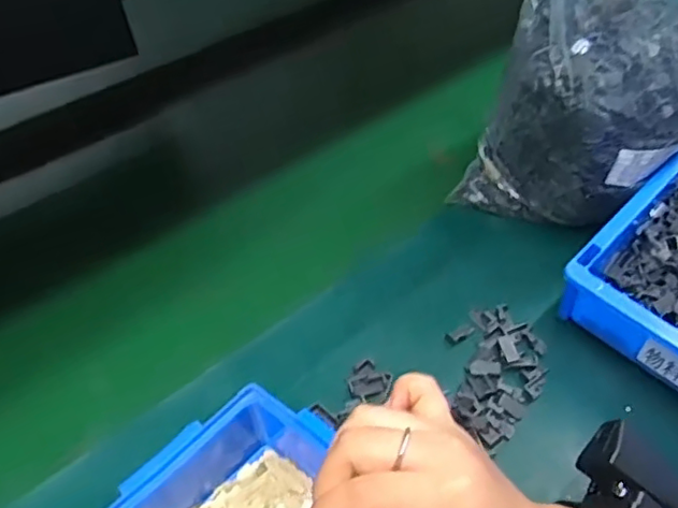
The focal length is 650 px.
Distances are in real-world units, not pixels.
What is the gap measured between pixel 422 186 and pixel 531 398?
0.25m

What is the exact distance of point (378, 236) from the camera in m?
0.62

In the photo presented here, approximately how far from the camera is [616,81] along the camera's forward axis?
1.410 ft

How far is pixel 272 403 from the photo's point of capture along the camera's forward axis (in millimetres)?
370

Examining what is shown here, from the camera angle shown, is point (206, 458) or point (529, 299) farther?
point (529, 299)

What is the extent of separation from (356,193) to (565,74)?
0.28 m

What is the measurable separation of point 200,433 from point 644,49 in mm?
387

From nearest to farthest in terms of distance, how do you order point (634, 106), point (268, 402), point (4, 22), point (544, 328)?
point (268, 402)
point (634, 106)
point (544, 328)
point (4, 22)

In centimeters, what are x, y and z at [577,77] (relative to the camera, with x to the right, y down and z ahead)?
(15.8, -11.5, 41.2)

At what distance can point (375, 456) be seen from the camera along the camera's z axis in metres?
0.27

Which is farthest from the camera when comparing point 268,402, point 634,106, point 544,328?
point 544,328

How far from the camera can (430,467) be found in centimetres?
26.1

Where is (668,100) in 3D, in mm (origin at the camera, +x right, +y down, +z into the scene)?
(228, -106, 420)

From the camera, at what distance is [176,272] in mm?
676

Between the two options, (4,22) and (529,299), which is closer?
(529,299)

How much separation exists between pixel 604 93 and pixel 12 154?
0.55 meters

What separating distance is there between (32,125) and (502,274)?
474 mm

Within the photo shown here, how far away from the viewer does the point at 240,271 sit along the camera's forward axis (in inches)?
26.08

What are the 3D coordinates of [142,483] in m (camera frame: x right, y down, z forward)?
(-0.095, 0.117, 0.343)

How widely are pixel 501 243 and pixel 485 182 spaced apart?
0.182ft

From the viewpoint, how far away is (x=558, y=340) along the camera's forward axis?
17.92 inches

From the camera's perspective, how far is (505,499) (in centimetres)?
26.8
